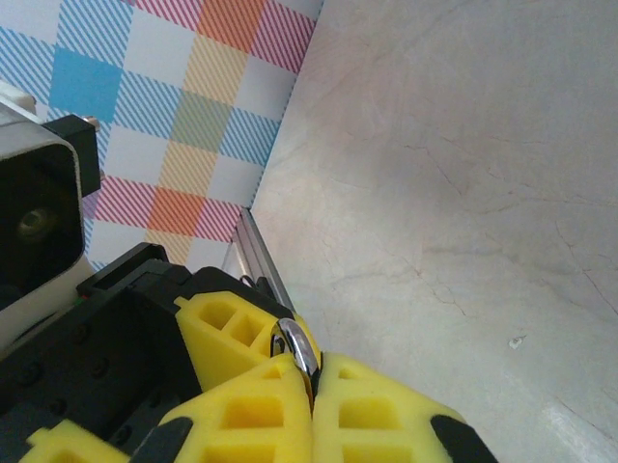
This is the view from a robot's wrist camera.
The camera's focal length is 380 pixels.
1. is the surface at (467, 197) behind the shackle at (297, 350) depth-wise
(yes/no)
yes
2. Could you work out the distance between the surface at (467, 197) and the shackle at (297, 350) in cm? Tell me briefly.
About 21.5 centimeters apart.
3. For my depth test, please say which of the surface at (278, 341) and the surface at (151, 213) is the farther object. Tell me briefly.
I think the surface at (151, 213).
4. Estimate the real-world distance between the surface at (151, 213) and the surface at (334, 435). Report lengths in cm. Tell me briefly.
Best guess: 69.2 centimeters.
